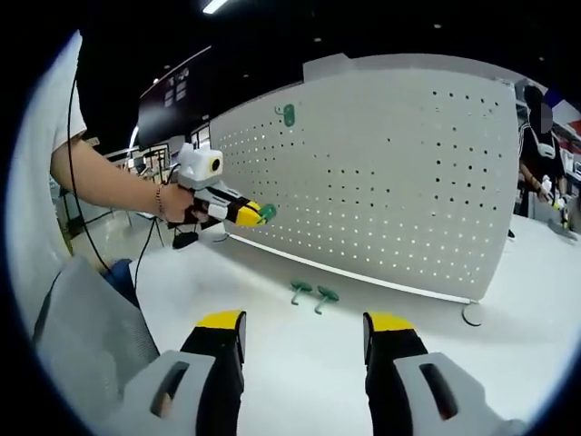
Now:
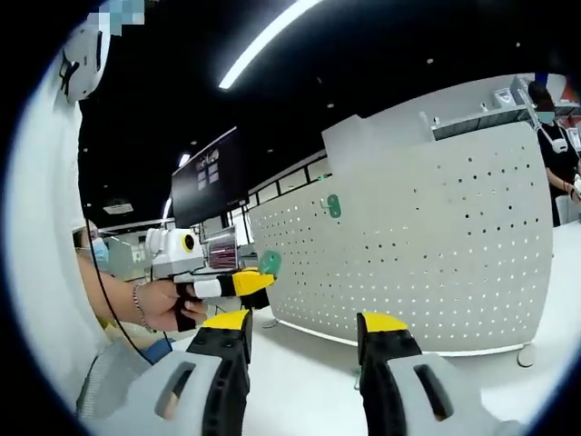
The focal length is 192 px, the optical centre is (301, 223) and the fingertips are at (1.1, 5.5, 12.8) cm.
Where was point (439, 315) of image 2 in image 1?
[392, 252]
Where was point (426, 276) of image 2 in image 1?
[385, 211]
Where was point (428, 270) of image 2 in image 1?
[389, 205]
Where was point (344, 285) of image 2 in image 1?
[301, 208]
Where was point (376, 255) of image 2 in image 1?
[336, 181]
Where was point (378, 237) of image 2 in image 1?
[341, 162]
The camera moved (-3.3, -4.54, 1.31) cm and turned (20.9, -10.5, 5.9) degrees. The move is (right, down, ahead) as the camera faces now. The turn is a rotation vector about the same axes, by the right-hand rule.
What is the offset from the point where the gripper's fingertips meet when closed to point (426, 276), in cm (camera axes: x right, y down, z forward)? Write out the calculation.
Same point in image 1: (385, 211)
Lens distortion: too large to triangulate
Depth by eye ≈ 25.3 cm
Right of the camera ≈ 20.0 cm
Down from the camera ≈ 8.6 cm
From the fingertips = (right, down, depth) − fingertips = (20.0, 8.6, 25.3) − (1.1, 5.5, 12.8) = (18.9, 3.1, 12.5) cm
Between the fingers? no
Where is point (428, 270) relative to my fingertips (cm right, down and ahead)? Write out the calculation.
Same point in image 1: (389, 205)
Lens distortion: too large to triangulate
Depth by eye ≈ 24.9 cm
Right of the camera ≈ 20.1 cm
Down from the camera ≈ 7.4 cm
From the fingertips = (right, down, depth) − fingertips = (20.1, 7.4, 24.9) − (1.1, 5.5, 12.8) = (19.0, 1.9, 12.1) cm
Between the fingers? no
